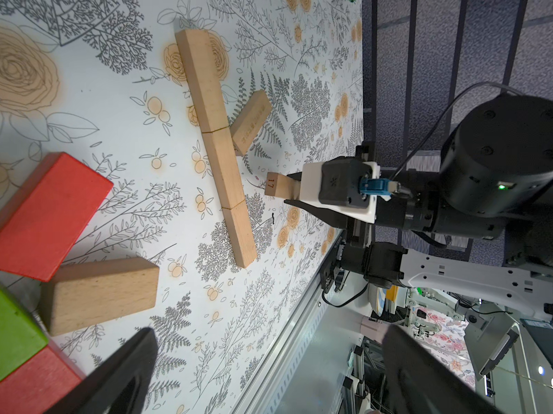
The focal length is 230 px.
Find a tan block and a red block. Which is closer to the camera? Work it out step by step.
Tan block: pixel (93, 292), depth ≈ 13.9 cm
Red block: pixel (24, 245), depth ≈ 11.3 cm
Comparison: 11.3 < 13.9
Closer: red block
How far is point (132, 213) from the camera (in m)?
0.18
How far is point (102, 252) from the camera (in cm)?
16.6
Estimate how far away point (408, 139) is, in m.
0.65
